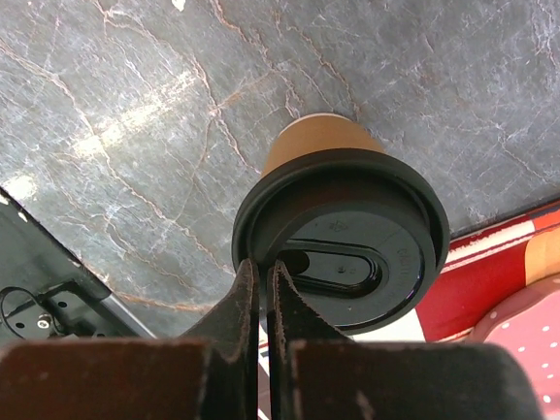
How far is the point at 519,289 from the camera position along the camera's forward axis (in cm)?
31.9

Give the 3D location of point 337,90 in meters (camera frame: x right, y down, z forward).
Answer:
(0.032, -0.068, 0.217)

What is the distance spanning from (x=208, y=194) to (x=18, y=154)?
0.111 metres

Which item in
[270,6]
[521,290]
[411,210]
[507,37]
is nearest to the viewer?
[411,210]

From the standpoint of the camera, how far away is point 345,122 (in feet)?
0.664

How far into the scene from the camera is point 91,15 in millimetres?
183

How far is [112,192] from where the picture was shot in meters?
0.235

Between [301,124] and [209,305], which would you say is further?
[209,305]

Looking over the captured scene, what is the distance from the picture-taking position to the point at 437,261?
155mm

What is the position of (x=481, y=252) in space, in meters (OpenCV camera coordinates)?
(0.145, 0.031, 0.275)

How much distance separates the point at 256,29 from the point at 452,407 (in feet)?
0.654

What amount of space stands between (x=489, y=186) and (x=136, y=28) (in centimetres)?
24.1

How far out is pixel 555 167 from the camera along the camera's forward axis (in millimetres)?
262

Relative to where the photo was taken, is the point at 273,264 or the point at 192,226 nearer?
the point at 273,264

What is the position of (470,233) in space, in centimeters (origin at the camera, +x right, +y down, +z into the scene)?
(14.1, 1.7, 28.4)

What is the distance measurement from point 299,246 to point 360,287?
0.113ft

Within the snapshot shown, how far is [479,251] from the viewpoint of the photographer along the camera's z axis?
0.898 ft

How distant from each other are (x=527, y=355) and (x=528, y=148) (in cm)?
21.7

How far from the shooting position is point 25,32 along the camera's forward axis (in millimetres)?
184

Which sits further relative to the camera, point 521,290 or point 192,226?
point 521,290

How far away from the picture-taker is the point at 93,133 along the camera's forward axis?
0.702 ft

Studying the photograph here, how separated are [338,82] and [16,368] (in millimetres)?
209

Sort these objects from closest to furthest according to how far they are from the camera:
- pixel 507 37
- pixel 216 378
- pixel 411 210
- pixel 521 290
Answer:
pixel 216 378 < pixel 411 210 < pixel 507 37 < pixel 521 290
